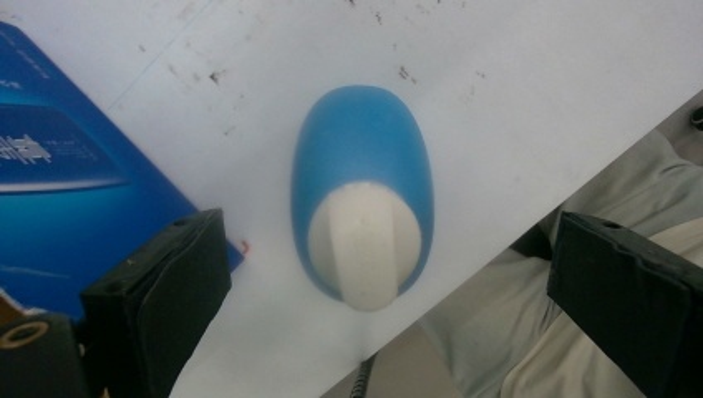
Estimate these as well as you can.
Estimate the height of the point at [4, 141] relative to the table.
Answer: Its height is 4.2 inches.
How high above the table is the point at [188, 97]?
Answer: It's 0.0 inches up.
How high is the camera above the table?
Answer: It's 11.4 inches up.
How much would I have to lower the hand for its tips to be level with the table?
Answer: I'd estimate 7.0 inches.
